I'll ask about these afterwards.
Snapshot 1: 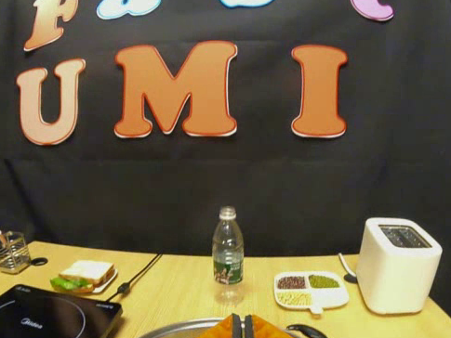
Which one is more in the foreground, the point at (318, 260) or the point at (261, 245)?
The point at (318, 260).
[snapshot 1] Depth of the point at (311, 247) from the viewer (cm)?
83.4 centimetres.
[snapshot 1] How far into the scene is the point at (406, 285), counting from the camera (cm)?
40.9 centimetres.
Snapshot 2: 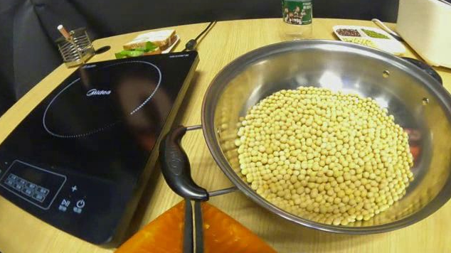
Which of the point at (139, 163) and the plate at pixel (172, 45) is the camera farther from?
The plate at pixel (172, 45).
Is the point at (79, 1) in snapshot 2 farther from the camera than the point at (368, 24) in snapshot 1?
Nope.
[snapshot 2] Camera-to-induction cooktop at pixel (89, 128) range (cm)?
23.5 centimetres.
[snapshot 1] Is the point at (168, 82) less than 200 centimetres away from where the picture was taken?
Yep.
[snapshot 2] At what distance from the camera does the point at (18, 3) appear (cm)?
49.7 centimetres.
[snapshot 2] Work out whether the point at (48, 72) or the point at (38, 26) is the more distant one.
The point at (48, 72).
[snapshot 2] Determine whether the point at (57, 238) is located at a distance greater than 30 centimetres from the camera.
Nope.
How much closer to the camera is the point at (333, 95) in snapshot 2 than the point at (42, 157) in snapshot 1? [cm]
57.0 centimetres.
